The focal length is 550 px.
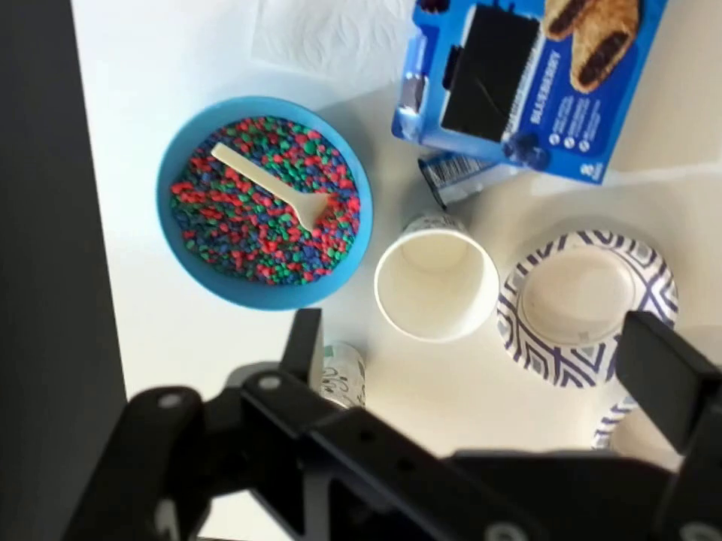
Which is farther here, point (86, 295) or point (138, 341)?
point (86, 295)

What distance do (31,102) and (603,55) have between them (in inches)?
33.84

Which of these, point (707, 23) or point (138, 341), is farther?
point (138, 341)

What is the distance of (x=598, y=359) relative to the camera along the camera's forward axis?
1.648 feet

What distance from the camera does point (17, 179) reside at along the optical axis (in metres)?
0.92

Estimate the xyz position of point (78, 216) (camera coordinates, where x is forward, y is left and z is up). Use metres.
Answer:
(0.931, 0.474, 0.092)

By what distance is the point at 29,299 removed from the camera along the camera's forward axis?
977 mm

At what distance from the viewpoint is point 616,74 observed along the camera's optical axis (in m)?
0.40

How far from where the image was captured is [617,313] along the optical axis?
1.648 feet

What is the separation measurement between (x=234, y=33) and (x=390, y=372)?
0.34 m

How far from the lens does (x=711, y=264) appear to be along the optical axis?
0.48 meters

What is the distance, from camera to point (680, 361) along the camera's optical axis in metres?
0.13

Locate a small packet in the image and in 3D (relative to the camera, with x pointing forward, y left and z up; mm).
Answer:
(462,176), at (469, -87, 80)

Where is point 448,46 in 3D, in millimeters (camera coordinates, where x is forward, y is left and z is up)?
(407, -65, 166)

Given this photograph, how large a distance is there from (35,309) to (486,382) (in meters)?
0.83

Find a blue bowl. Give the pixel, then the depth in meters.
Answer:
(262, 297), 0.474 meters

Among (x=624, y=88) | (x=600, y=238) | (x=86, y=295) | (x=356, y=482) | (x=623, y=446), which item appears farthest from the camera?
(x=86, y=295)

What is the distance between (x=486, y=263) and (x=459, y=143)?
0.10 meters

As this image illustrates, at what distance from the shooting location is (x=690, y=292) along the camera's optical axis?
1.611 feet
